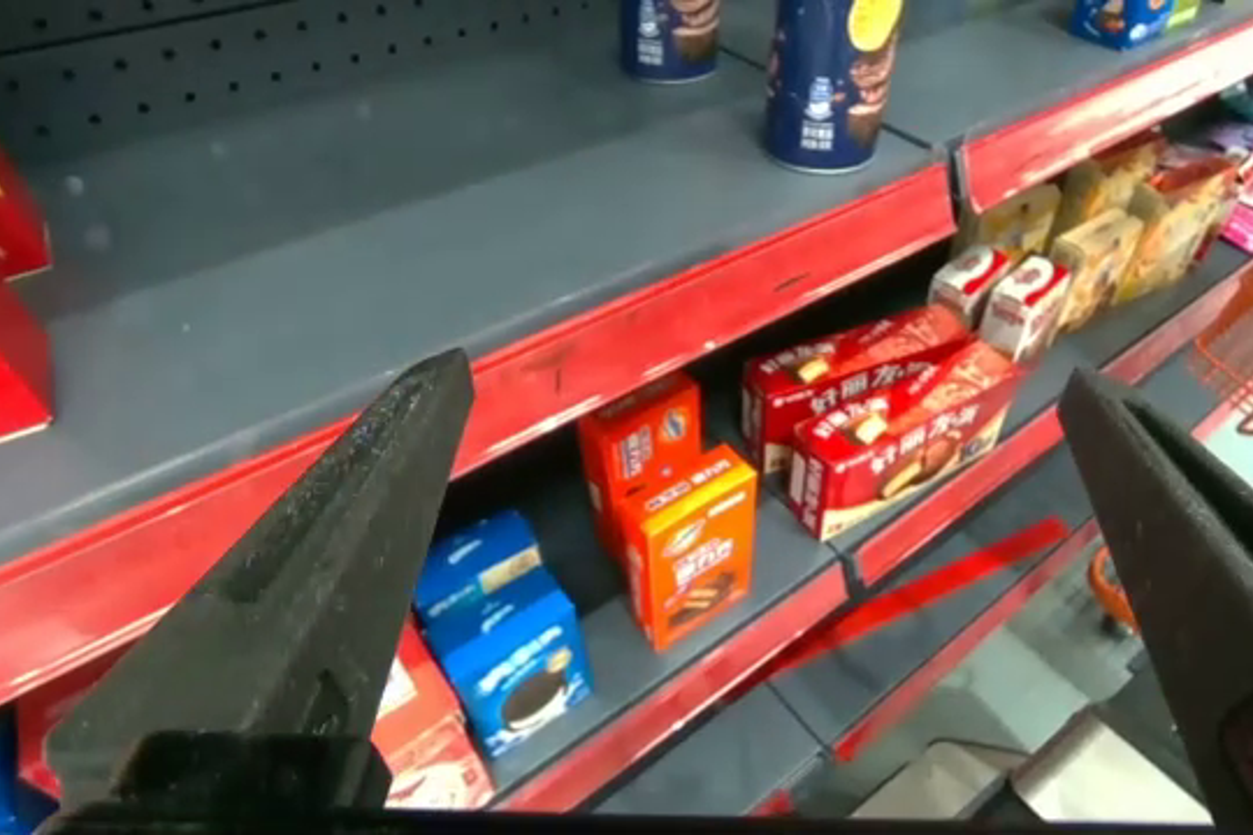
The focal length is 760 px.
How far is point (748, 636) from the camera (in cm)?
71.5
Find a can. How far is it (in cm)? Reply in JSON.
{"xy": [831, 59], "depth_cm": 38.6}
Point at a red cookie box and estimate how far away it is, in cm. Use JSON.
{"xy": [857, 360], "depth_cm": 75.4}
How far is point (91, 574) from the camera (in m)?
0.254
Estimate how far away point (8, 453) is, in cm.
27.1
